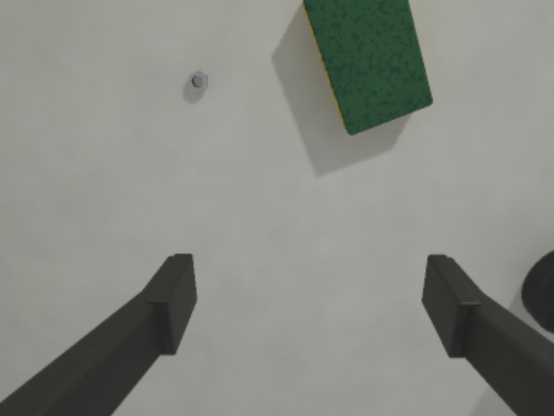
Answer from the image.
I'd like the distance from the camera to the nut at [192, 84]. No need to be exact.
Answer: Roughly 28cm
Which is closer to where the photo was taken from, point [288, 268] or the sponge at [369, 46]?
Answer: The sponge at [369, 46]
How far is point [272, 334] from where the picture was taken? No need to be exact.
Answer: Roughly 38cm
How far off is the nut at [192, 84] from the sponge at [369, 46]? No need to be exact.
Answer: Roughly 13cm
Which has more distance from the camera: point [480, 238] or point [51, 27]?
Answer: Point [480, 238]
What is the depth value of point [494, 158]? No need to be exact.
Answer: Roughly 31cm
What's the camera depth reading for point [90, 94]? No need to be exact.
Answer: Roughly 29cm
